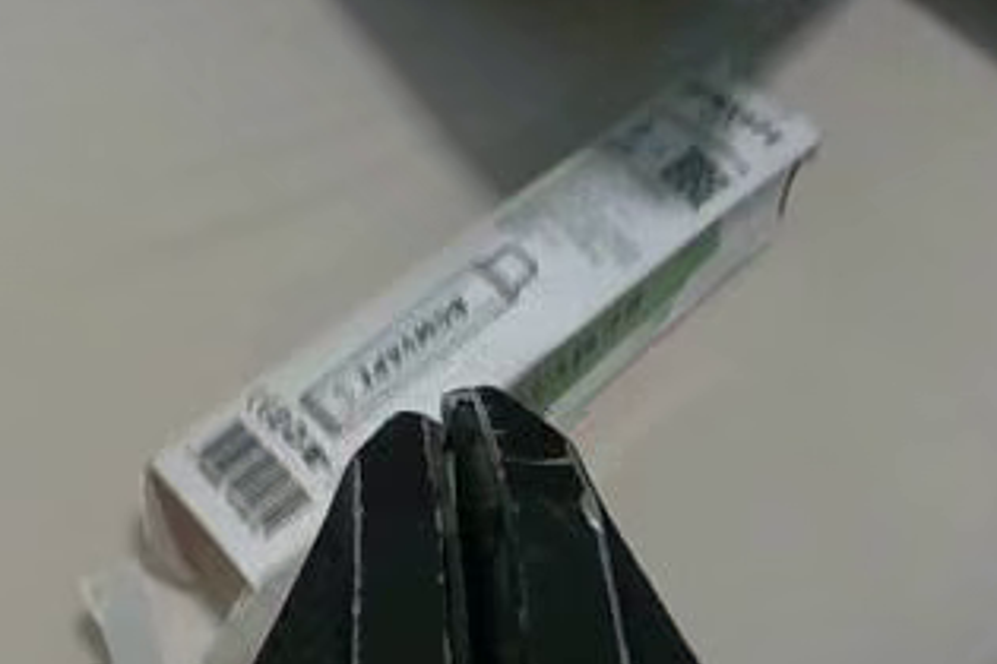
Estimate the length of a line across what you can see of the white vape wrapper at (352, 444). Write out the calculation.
Real span ≈ 16.5 cm
Endpoints: (104, 653), (766, 98)
Apparent span = √((766 − 104)² + (653 − 98)²) = 864 px
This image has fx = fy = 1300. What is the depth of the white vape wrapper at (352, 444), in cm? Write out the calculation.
Depth = focal length × real span / apparent span = 1300 × 16.5 / 864 = 24.8 cm
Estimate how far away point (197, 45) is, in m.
0.329
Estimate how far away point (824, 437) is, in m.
0.254
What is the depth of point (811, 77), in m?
0.301
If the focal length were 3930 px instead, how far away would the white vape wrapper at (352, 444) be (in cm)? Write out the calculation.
Depth = focal length × real span / apparent span = 3930 × 16.5 / 864 = 75.1 cm
